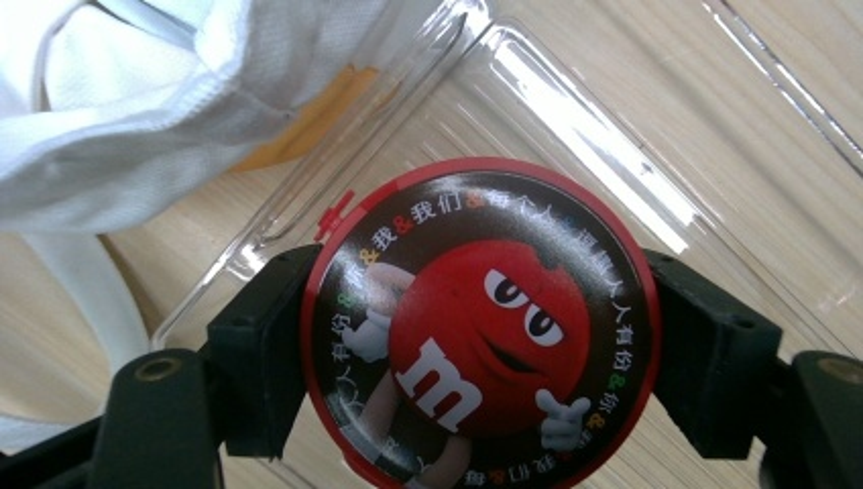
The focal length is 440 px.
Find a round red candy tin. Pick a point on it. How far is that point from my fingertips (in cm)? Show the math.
Where the fingertips would meet: pixel (465, 278), depth ≈ 11.2 cm
Round red candy tin: pixel (479, 327), depth ≈ 6.8 cm
Ahead = object depth - fingertip depth = 6.8 - 11.2 = -4.4 cm
Right of the fingertips ≈ -0.1 cm
Down from the fingertips ≈ 0.4 cm
Distance = sqrt(ahead^2 + right^2 + down^2) = sqrt((-4.4)^2 + (-0.1)^2 + 0.4^2) = 4.4 cm
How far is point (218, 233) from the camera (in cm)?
17.5
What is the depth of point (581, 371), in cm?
6.9
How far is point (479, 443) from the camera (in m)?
0.070
